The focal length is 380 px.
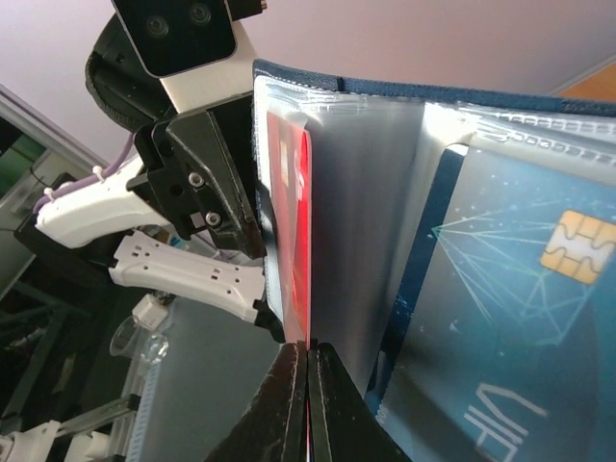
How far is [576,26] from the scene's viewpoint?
1.928 ft

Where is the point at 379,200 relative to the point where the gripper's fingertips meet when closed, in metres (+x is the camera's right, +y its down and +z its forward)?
(0.019, -0.041, 0.004)

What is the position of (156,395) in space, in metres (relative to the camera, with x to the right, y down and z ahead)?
(-0.304, 0.340, 0.766)

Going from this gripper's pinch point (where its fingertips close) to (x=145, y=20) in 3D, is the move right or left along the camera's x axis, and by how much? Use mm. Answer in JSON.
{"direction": "left", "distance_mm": 64}

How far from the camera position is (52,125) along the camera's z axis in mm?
667

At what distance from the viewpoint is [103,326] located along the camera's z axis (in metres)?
3.119

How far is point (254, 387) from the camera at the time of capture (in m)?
0.620

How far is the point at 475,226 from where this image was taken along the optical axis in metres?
0.080

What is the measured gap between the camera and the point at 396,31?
0.581 metres

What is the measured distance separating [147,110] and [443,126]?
0.217 m

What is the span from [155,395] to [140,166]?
60.3 centimetres

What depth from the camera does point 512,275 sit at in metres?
0.075

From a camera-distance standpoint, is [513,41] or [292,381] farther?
[513,41]

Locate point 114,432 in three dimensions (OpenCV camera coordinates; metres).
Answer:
(-0.398, 0.425, 0.779)

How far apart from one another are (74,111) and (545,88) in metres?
0.819

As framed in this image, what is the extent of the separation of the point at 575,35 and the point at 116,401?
1094 mm

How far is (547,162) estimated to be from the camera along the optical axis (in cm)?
7.0

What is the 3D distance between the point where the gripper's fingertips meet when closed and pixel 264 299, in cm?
40.9

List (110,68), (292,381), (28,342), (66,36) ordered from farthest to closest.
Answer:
1. (28,342)
2. (66,36)
3. (110,68)
4. (292,381)

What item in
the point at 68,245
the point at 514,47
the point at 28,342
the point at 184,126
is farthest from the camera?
the point at 28,342

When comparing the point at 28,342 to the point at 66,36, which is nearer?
the point at 66,36

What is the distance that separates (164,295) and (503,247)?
1019 mm

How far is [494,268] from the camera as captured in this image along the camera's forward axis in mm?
78

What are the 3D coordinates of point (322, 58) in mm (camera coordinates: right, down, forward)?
(28, -273, 604)

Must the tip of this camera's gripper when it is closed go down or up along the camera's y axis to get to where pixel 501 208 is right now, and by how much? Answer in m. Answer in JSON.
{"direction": "up", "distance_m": 0.038}

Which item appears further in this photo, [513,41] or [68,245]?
[513,41]

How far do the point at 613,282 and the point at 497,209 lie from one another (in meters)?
0.023
